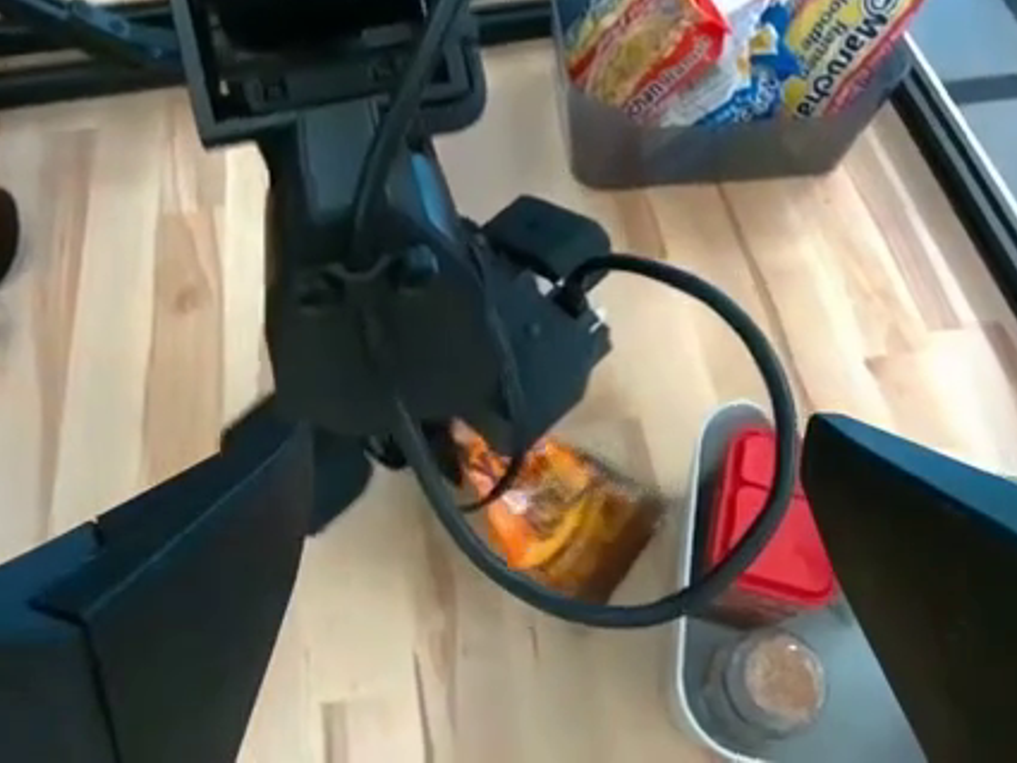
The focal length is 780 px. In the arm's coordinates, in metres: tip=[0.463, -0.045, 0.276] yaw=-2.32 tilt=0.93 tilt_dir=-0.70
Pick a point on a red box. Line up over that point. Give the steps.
Red box: pixel (786, 584)
Going straight down, the gripper lands at: (567, 709)
Offset right in the image ≈ 0.083 m
Offset up in the image ≈ 0.032 m
Image right, in the arm's axes = (cos(yaw), sin(yaw)) = (cos(-2.32), sin(-2.32)) = (-0.681, -0.732)
Image up, in the arm's axes = (-sin(yaw), cos(yaw)) = (0.732, -0.681)
Move = offset right × image right + offset up × image up = 0.083 × (-0.681, -0.732) + 0.032 × (0.732, -0.681) = (-0.033, -0.083) m
Target = tip + move = (0.463, -0.045) + (-0.033, -0.083) = (0.430, -0.128) m
Distance to move = √((-0.033)² + (-0.083)²) = 0.089 m
Lined up to begin with (within 0.02 m)? 0.089 ≥ 0.02, so no
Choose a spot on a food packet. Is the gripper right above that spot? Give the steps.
Food packet: pixel (647, 32)
Going straight down, the gripper lands at: (567, 709)
Offset right in the image ≈ 0.058 m
Offset up in the image ≈ 0.327 m
Image right, in the arm's axes = (cos(yaw), sin(yaw)) = (cos(-2.32), sin(-2.32)) = (-0.681, -0.732)
Image up, in the arm's axes = (-sin(yaw), cos(yaw)) = (0.732, -0.681)
Move = offset right × image right + offset up × image up = 0.058 × (-0.681, -0.732) + 0.327 × (0.732, -0.681) = (0.200, -0.265) m
Target = tip + move = (0.463, -0.045) + (0.200, -0.265) = (0.663, -0.310) m
Distance to move = √(0.200² + (-0.265)²) = 0.332 m
Lined up (within 0.02 m)? 0.332 ≥ 0.02, so no
